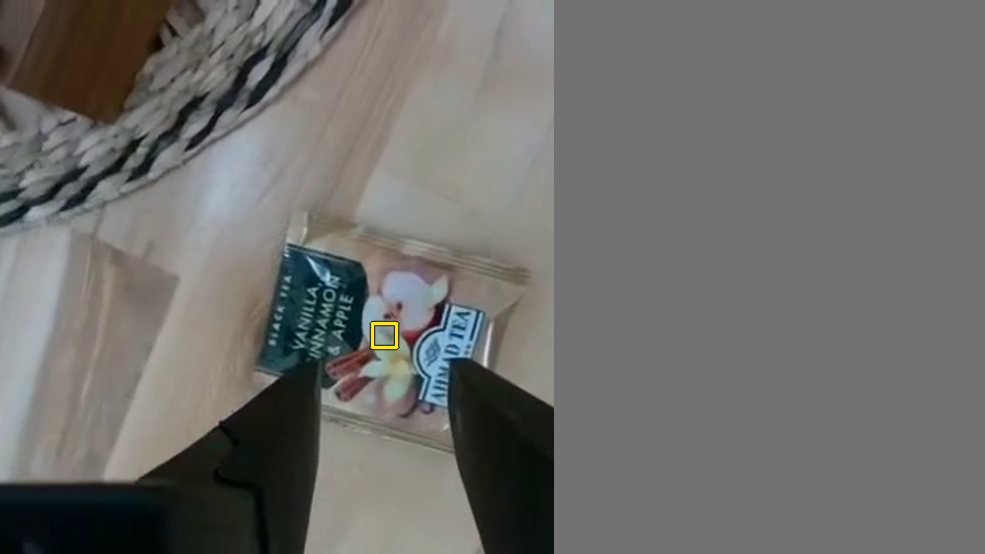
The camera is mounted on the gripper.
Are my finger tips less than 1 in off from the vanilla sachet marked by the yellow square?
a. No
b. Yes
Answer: a
